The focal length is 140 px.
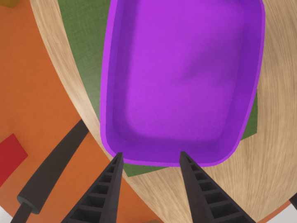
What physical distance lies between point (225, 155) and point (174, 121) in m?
0.090

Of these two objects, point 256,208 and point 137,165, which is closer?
point 137,165

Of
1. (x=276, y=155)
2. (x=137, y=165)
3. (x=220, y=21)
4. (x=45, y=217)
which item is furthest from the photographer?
(x=45, y=217)

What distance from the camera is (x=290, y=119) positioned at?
0.714 feet

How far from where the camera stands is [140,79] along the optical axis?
0.588ft

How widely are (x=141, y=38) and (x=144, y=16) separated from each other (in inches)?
1.20

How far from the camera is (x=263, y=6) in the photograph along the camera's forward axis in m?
0.108

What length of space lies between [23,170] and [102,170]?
3.496 feet

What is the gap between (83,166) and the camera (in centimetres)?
107.8

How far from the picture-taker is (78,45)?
0.162 m

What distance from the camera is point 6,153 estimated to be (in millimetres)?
798

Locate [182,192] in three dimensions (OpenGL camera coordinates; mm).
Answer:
(71, -168, -261)

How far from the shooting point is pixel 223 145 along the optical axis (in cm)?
19.5

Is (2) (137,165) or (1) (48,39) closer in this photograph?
(1) (48,39)

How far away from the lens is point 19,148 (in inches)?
37.76

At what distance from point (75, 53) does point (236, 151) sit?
31.4cm

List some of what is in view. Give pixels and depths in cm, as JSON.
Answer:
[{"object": "tray", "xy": [179, 78], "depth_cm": 18.0}]

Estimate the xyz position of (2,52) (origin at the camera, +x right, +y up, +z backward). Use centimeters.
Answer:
(-124.3, 49.6, -70.5)
